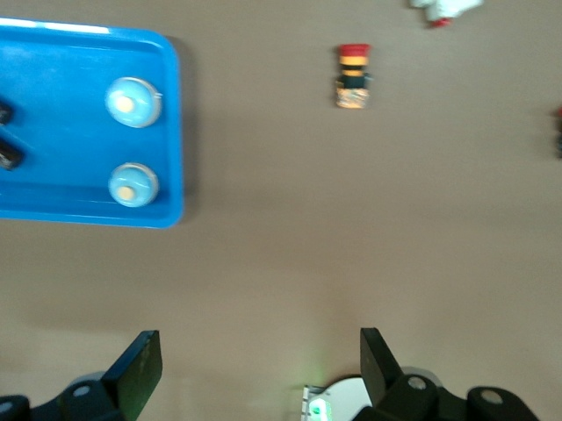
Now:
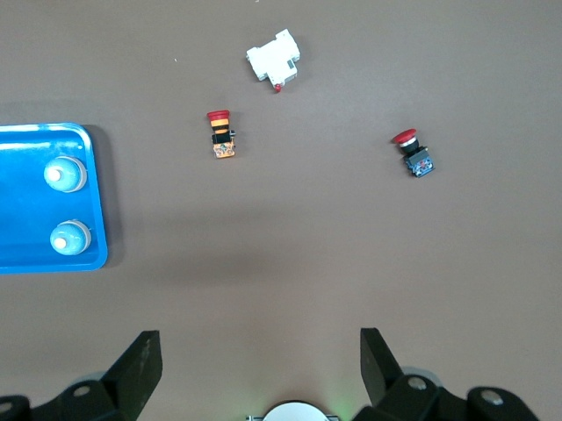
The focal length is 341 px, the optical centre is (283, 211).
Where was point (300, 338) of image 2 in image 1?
[384, 316]
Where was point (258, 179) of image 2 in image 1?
[381, 139]
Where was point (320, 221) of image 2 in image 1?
[441, 197]
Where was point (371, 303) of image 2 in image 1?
[468, 288]
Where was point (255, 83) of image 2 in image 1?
[405, 10]
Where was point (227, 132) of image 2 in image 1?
[362, 75]
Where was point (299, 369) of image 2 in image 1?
hidden
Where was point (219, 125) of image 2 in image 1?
[354, 65]
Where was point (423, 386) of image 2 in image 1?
on the gripper
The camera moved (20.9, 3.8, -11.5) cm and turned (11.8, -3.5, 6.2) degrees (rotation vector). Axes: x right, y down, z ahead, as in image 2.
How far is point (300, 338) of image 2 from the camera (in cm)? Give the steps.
In image 1: (384, 316)
Lens distortion: small
With the camera's turn undone = (384, 316) rotated by (-11.8, 3.5, -6.2) degrees = (433, 388)
Parallax in x = 433 − 300 = 133 px
Pixels from centre = 433 − 283 = 150 px
Depth = (focal length × move right − pixels from centre × move ahead) / parallax = (341 × 20.9 − 150 × (-11.5)) / 133 = (7126.9 − (-1725)) / 133 = 8851.9 / 133 = 66.6 cm
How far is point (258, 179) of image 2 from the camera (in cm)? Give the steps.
In image 1: (381, 139)
Lens distortion: small
With the camera's turn undone = (381, 139) rotated by (-11.8, 3.5, -6.2) degrees = (397, 198)
Parallax in x = 397 − 258 = 139 px
Pixels from centre = 397 − 283 = 114 px
Depth = (focal length × move right − pixels from centre × move ahead) / parallax = (341 × 20.9 − 114 × (-11.5)) / 139 = (7126.9 − (-1311)) / 139 = 8437.9 / 139 = 60.7 cm
